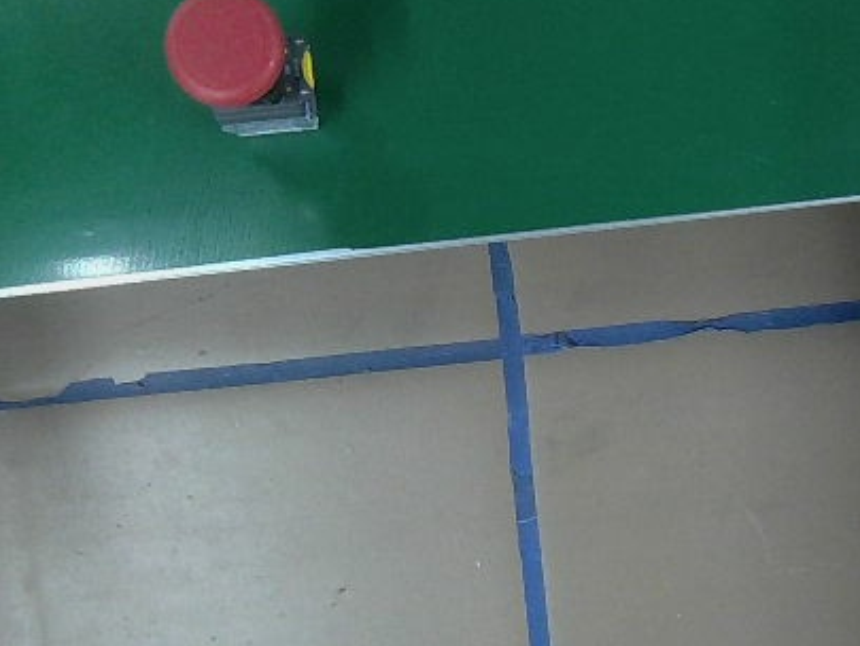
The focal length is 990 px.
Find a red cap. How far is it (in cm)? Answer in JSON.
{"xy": [226, 41], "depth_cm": 33.0}
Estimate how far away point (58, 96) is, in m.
0.391
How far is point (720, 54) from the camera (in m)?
0.390
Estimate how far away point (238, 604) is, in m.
0.482
